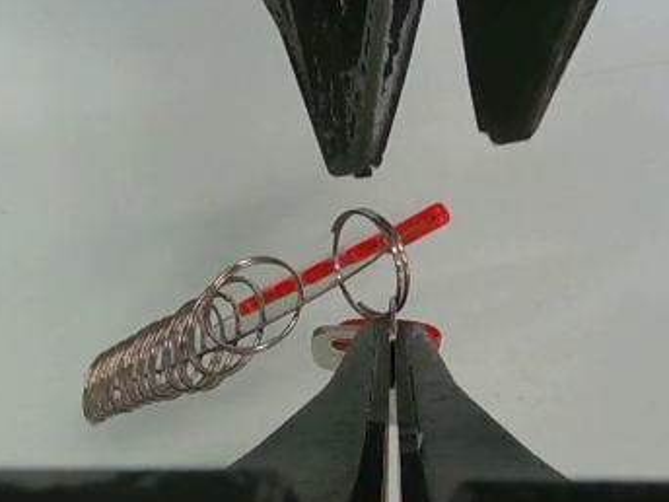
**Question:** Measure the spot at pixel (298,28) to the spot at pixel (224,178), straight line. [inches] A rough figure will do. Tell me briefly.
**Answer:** The distance from the spot at pixel (298,28) to the spot at pixel (224,178) is 11 in.

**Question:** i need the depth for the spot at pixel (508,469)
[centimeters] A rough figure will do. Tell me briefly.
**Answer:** Measured from the camera, the spot at pixel (508,469) is 8 cm away.

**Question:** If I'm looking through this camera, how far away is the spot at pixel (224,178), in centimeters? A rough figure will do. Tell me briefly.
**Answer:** The distance between the lens and the spot at pixel (224,178) is 40 cm.

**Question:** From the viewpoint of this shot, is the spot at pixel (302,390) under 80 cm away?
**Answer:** Yes.

